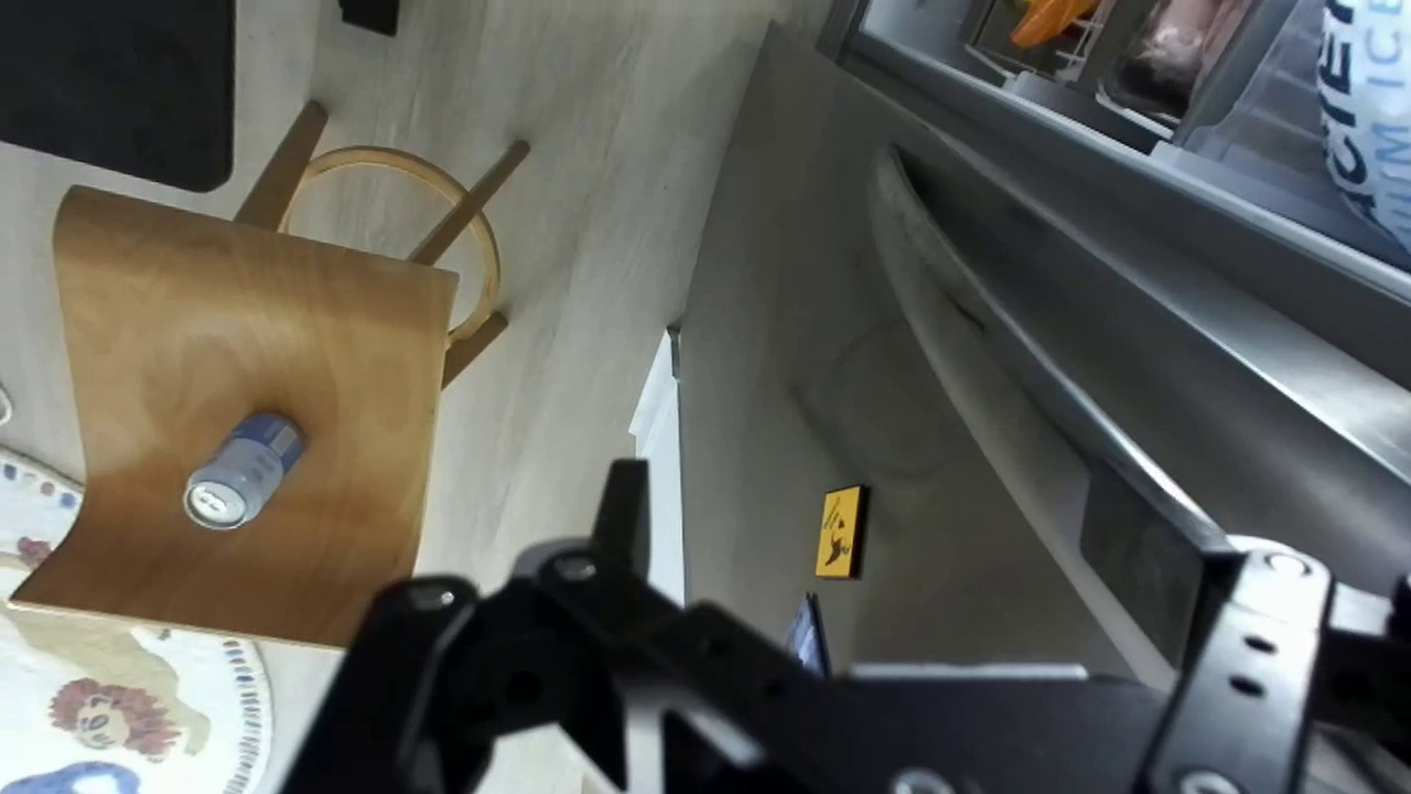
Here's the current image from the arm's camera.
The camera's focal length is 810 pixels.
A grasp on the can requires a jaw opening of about 0.068 metres.
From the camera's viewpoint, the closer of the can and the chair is the can.
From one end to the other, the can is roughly 0.129 metres.
